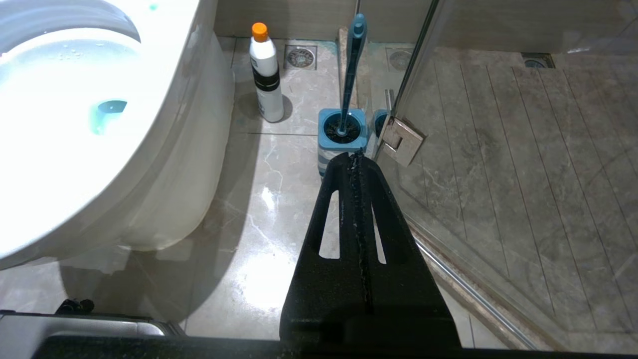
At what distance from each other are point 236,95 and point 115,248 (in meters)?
0.469

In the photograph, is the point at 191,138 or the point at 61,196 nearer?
the point at 61,196

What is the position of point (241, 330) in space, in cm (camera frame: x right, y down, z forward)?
(-15.3, 29.5, 62.8)

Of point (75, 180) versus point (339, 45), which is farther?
point (339, 45)

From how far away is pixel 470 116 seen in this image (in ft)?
1.255

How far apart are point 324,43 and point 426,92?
0.665 m

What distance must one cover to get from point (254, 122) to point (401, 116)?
479 millimetres

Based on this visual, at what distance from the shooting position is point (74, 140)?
1.817 ft

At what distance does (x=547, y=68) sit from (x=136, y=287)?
766mm

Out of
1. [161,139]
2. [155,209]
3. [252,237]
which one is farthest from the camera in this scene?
[252,237]

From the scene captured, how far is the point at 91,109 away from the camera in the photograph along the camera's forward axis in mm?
588

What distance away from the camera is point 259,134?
2.703 feet

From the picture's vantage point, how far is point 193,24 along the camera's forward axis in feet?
1.502

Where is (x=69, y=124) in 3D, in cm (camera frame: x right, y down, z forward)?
(-44.0, -9.9, 55.6)

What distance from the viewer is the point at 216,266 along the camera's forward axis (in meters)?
0.680

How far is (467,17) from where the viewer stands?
30.6cm

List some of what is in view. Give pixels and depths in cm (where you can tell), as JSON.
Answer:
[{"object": "brush", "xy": [352, 65], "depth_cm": 48.1}, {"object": "cleaner bottle", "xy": [264, 75], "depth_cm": 69.3}, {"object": "glass shower partition", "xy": [499, 149]}]

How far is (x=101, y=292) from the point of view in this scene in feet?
2.133
